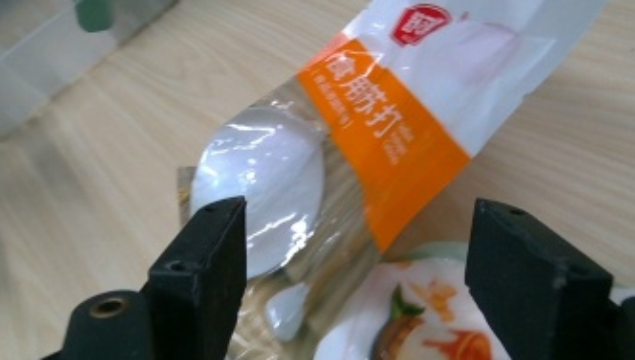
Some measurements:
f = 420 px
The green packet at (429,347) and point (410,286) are 2.4 cm apart.
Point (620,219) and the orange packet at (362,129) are 11.5 cm apart.
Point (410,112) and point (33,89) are 32.4 cm apart.
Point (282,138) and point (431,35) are 7.9 cm apart.
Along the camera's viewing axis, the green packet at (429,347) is 11.8 cm out.
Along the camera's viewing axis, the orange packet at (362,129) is 17.4 cm out.
